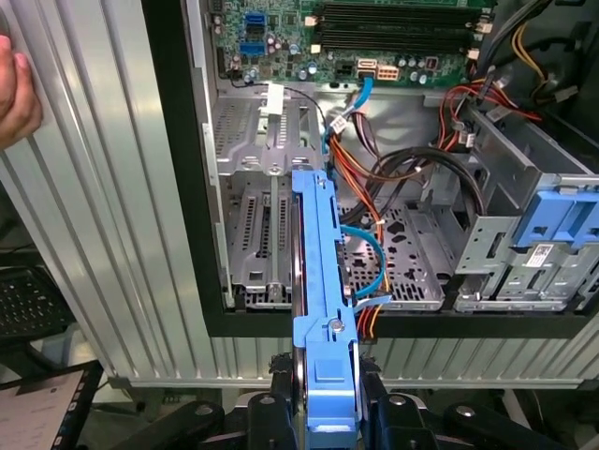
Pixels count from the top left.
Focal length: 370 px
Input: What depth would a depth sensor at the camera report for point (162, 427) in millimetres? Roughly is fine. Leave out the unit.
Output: 95
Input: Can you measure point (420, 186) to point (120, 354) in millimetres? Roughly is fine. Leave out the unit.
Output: 599
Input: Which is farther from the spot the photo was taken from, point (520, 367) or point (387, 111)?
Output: point (520, 367)
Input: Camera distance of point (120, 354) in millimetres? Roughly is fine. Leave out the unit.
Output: 676
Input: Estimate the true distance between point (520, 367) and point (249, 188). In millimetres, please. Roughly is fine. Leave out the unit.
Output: 642
